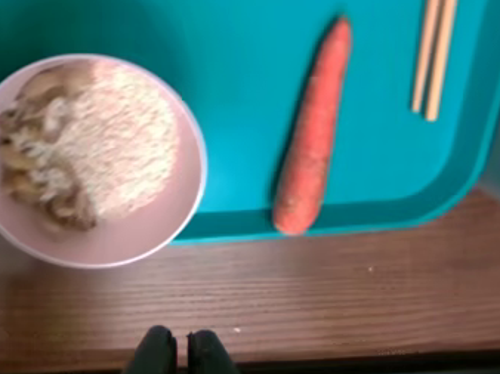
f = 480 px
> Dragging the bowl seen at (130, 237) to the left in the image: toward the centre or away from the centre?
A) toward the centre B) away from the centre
B
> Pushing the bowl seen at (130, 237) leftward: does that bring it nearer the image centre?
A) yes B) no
B
